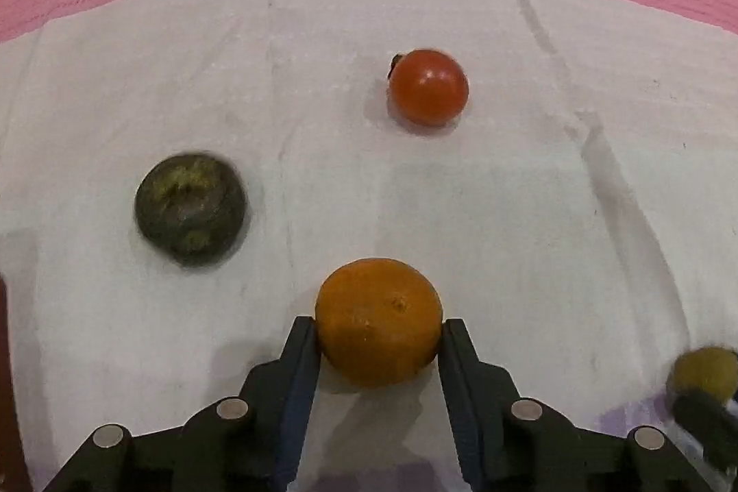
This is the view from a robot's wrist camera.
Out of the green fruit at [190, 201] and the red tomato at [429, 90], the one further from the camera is the red tomato.
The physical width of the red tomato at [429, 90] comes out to three centimetres.
